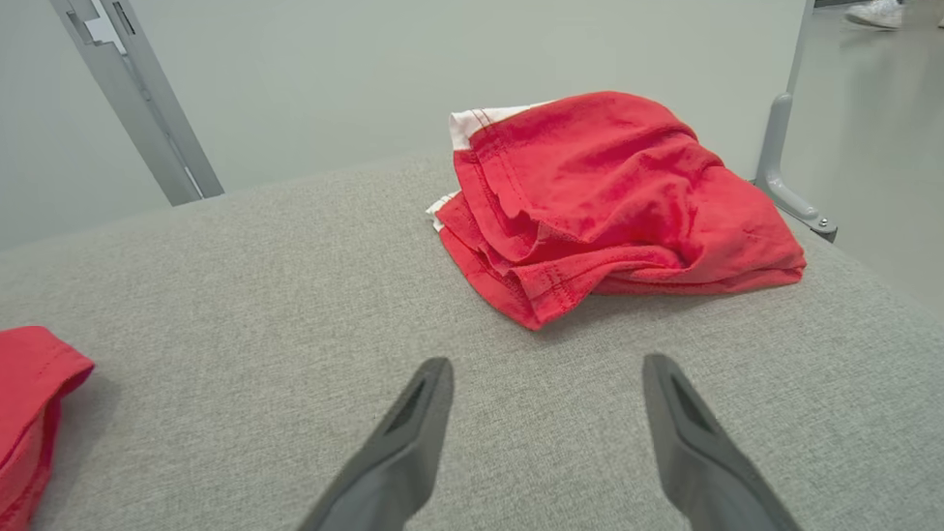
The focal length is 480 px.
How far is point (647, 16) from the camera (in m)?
0.709
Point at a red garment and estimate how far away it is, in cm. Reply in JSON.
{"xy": [601, 206], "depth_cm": 23.6}
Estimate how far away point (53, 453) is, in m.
0.193
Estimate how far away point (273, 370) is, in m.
0.221
